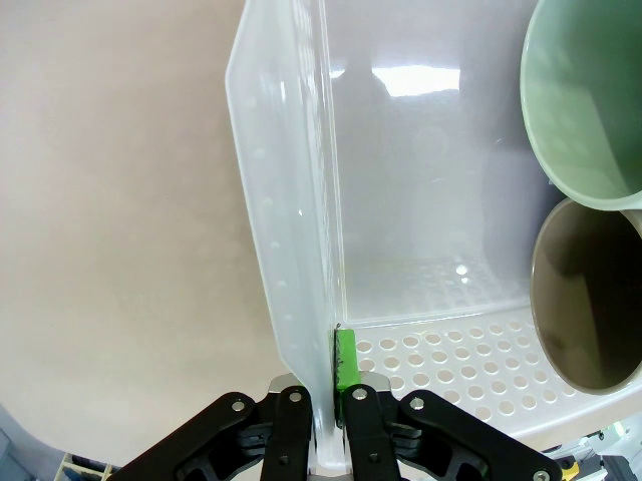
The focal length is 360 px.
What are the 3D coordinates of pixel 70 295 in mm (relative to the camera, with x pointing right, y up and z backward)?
(-156, -31, -188)

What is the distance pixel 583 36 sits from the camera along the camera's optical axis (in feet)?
0.38

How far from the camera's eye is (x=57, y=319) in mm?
199

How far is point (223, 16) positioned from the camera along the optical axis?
118 millimetres

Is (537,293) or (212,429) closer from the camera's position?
(212,429)

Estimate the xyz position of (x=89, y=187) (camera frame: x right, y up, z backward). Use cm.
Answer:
(-11.5, 2.9, -15.4)

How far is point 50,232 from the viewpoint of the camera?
0.548ft

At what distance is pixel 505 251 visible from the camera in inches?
6.86

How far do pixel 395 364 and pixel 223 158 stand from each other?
13.2 cm

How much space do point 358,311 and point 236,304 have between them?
0.07m

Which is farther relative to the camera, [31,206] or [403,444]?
[31,206]

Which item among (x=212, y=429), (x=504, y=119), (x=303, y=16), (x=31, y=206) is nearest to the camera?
(x=212, y=429)

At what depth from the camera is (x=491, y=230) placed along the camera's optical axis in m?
0.17

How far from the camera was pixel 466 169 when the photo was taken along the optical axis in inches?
5.96

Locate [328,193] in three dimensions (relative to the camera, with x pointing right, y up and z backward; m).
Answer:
(0.004, 0.022, -0.157)

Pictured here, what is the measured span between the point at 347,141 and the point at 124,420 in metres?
0.28

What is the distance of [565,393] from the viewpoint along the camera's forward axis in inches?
5.46

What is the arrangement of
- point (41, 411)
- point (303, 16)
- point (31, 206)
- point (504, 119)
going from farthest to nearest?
point (41, 411) > point (31, 206) > point (504, 119) > point (303, 16)

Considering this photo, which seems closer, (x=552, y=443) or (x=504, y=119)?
(x=504, y=119)

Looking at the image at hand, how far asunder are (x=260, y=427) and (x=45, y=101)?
0.17 metres

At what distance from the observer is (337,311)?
0.19m

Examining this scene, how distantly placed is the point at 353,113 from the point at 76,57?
0.422 feet
